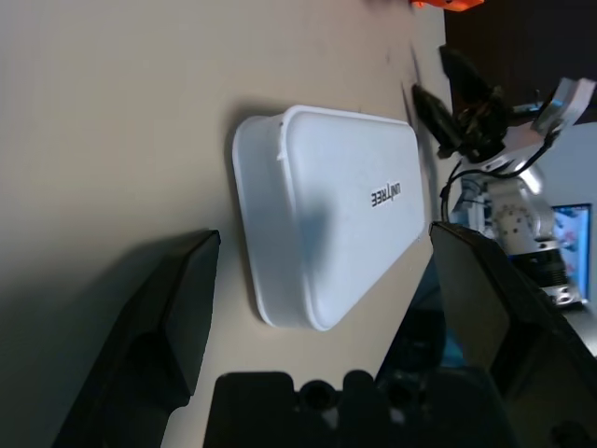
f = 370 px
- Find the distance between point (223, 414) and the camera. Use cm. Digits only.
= 6.1
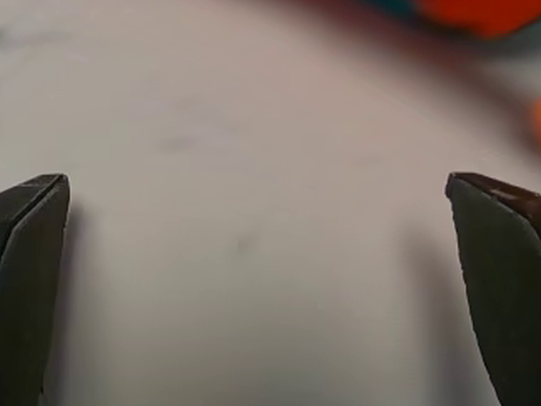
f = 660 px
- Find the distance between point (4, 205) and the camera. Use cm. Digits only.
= 9.8
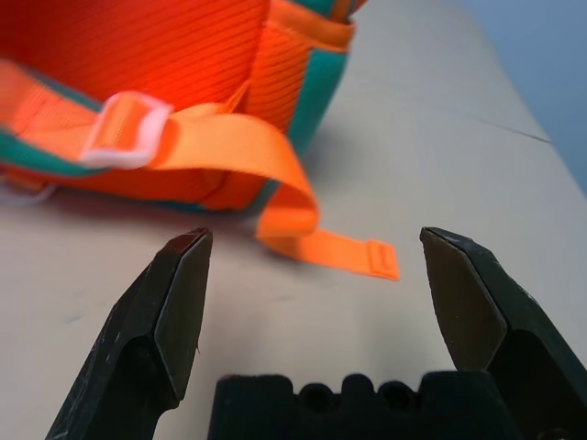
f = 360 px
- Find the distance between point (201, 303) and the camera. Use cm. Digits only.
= 10.9
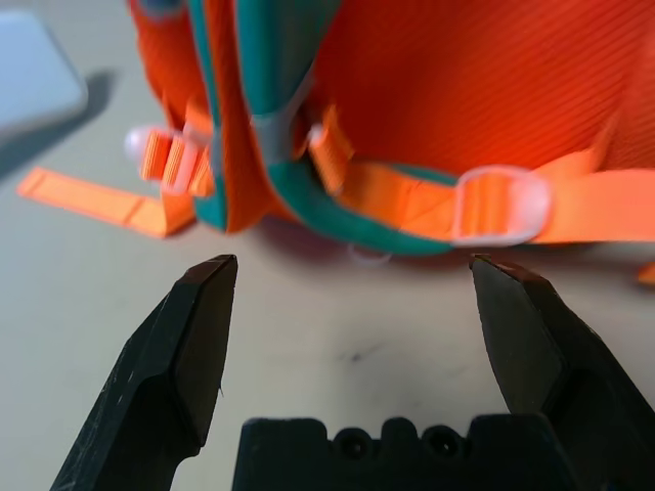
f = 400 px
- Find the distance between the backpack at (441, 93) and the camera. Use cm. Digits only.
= 16.5
